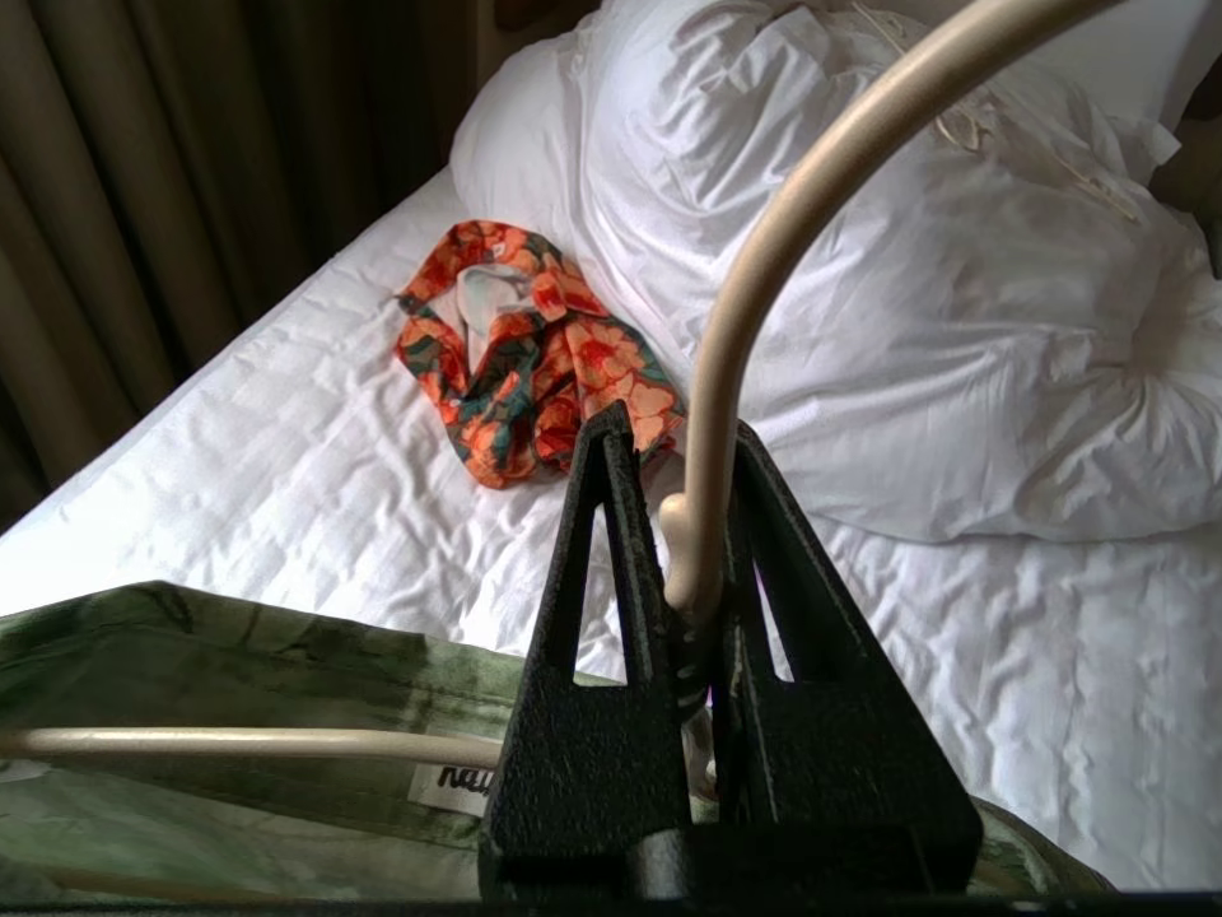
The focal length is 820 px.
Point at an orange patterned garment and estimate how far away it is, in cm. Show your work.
Pixel: (536, 355)
Edges: (439, 417), (607, 308)
Apparent span = sqrt((607 - 439)^2 + (417 - 308)^2) = 200 px
True span ≈ 22.7 cm
Depth = focal length * true span / apparent span = 820 * 22.7 / 200 = 93.1 cm
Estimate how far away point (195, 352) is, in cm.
165.9
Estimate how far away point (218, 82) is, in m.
1.557
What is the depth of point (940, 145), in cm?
77.6
